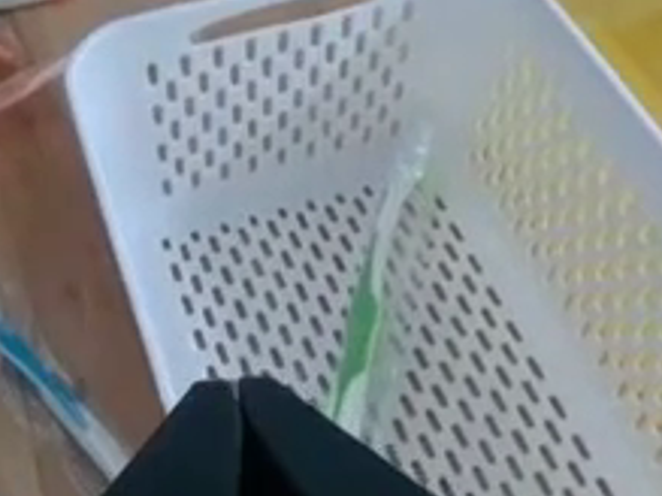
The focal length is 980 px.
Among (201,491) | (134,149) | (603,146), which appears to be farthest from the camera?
(134,149)

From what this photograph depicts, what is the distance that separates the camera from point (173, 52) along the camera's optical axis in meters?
0.307

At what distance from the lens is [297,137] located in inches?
13.94

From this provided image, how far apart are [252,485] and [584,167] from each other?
23.9 centimetres

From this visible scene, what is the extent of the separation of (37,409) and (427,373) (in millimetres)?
125

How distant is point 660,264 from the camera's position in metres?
0.285

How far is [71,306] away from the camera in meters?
0.329

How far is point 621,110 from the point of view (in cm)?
28.6

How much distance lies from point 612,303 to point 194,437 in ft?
0.797

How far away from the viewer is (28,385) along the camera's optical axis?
1.011ft

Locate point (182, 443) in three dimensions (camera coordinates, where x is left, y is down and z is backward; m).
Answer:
(0.013, 0.017, -0.085)

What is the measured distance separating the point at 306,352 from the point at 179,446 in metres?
0.244

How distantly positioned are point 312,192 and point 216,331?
69mm

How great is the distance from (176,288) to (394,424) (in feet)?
0.280

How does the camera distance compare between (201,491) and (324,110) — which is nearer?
(201,491)

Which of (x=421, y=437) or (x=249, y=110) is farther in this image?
(x=249, y=110)

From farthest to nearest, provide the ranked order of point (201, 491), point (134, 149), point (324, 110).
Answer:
point (324, 110) → point (134, 149) → point (201, 491)

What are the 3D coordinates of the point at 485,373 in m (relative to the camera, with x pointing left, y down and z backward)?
(-0.047, 0.040, -0.325)

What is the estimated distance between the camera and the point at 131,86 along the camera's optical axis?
0.306 metres

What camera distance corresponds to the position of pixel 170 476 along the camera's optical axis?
0.078 metres

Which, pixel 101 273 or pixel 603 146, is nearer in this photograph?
pixel 603 146

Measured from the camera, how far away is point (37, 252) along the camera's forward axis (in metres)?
0.341

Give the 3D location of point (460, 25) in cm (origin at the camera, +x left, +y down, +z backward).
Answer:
(-4.1, -7.3, -33.7)
